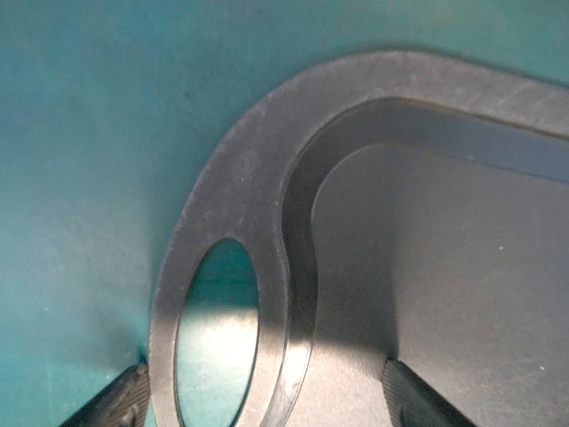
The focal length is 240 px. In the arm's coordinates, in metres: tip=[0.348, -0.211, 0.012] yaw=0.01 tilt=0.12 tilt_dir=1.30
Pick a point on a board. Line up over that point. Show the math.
Board: at (449, 259)
Spot straight below the gripper: (270, 361)
Gap right in the image ≈ 0.059 m
Gap up in the image ≈ 0.043 m
Image right, in the arm's axes = (cos(yaw), sin(yaw)) = (cos(0.01), sin(0.01)) = (1.000, 0.010)
Image up, in the arm's axes = (-sin(yaw), cos(yaw)) = (-0.010, 1.000)
Move = gap right × image right + gap up × image up = 0.059 × (1.000, 0.010) + 0.043 × (-0.010, 1.000) = (0.059, 0.044) m
Goal = tip + move = (0.348, -0.211) + (0.059, 0.044) = (0.407, -0.167) m
Distance to move = √(0.059² + 0.044²) = 0.074 m
Already lined up (within 0.02 m)? 0.074 ≥ 0.02, so no
